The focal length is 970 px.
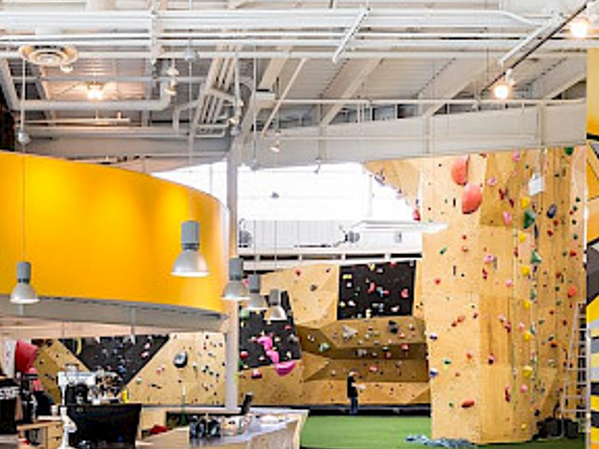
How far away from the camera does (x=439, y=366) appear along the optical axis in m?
16.3

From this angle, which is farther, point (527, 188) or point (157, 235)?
point (527, 188)

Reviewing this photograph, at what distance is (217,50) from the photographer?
27.8 feet

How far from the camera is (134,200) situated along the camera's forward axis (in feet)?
39.3

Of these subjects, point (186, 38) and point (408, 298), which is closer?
point (186, 38)

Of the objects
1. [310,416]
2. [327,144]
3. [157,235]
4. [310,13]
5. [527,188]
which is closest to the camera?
[310,13]

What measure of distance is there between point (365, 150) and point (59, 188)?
17.2 ft

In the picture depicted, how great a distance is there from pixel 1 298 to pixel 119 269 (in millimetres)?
1664

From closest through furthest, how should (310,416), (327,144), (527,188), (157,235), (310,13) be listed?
(310,13) → (157,235) → (327,144) → (527,188) → (310,416)

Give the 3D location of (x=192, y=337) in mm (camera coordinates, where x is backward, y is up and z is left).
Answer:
(-23234, -2745, 2615)

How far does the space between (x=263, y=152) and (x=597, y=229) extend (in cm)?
635

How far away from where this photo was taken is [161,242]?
1245cm

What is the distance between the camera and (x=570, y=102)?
1359cm

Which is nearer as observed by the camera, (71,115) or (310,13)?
(310,13)

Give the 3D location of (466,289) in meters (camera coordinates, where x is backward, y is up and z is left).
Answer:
(-16.30, -1.08, -2.61)

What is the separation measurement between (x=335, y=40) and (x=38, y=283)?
4.63 meters

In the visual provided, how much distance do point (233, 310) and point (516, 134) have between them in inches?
178

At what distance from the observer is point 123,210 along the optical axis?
11.8 m

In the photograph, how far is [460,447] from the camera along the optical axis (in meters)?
15.4

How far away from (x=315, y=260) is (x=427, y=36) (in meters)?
16.1

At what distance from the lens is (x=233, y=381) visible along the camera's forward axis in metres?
13.8

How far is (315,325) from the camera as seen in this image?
78.6ft

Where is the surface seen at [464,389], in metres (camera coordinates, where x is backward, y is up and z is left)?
(-16.02, -2.65, -2.55)
